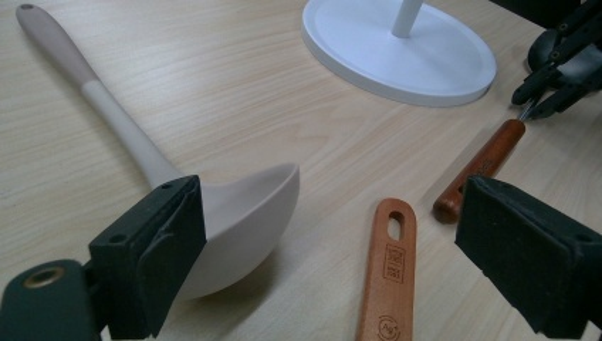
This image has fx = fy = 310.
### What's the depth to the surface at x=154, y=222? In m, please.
0.068

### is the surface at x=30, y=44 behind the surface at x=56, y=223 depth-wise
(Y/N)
Y

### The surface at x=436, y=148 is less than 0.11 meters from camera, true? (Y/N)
N

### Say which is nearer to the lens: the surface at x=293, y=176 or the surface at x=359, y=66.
surface at x=293, y=176

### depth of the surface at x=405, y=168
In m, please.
0.221

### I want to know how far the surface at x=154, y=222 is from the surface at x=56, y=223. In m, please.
0.130

